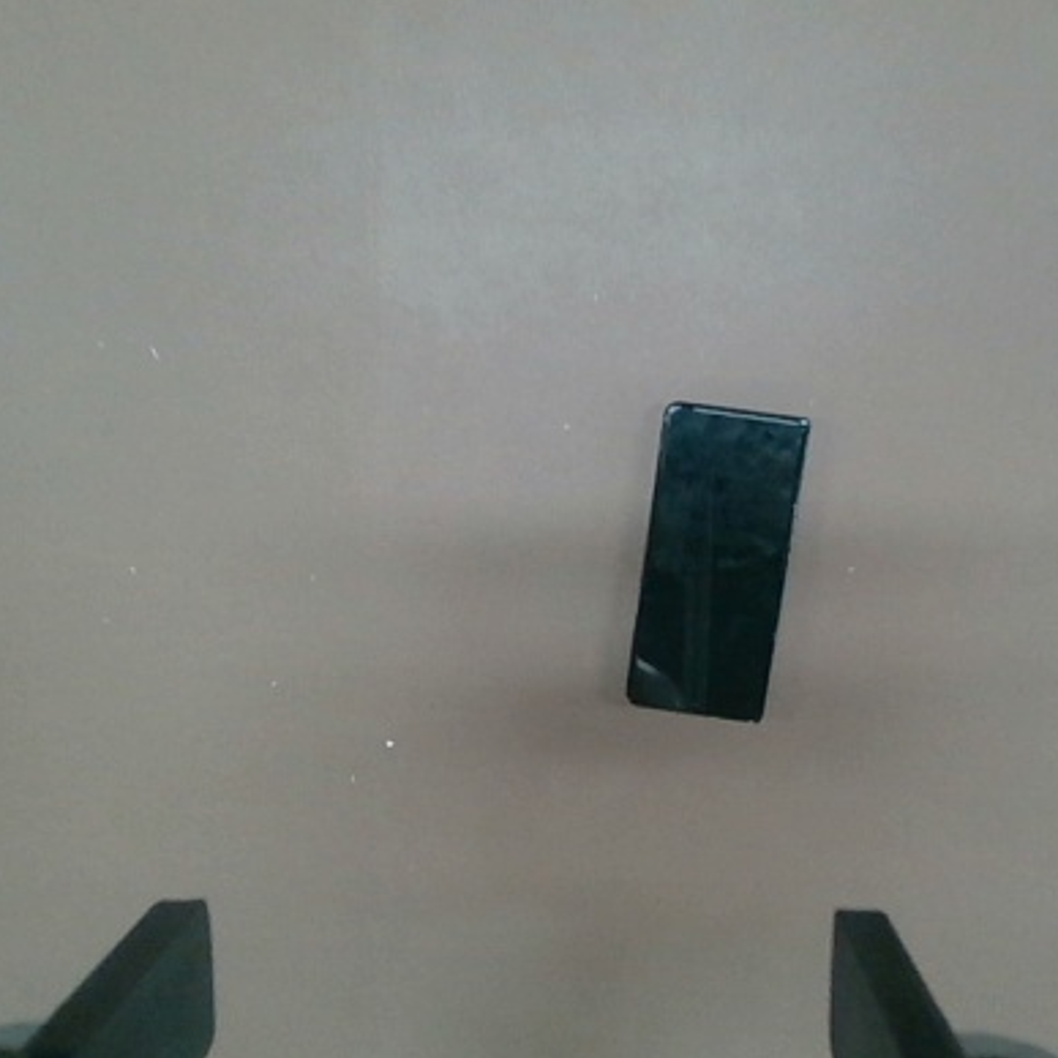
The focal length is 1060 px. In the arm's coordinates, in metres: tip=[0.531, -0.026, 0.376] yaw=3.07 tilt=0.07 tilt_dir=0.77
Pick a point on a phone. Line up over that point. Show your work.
Phone: pixel (721, 563)
Where the gripper would land: (605, 542)
Error right in the image ≈ 0.059 m
Error up in the image ≈ -0.009 m
Image right, in the arm's axes = (cos(yaw), sin(yaw)) = (cos(3.07), sin(3.07)) = (-0.997, 0.072)
Image up, in the arm's axes = (-sin(yaw), cos(yaw)) = (-0.072, -0.997)
Move = error right * image right + error up * image up = 0.059 * (-0.997, 0.072) + (-0.009) * (-0.072, -0.997) = (-0.058, 0.013) m
Target = tip + move = (0.531, -0.026) + (-0.058, 0.013) = (0.473, -0.013) m
Length of the move = sqrt((-0.058)^2 + 0.013^2) = 0.059 m
Already lined up (within 0.02 m)? 0.059 >= 0.02, so no
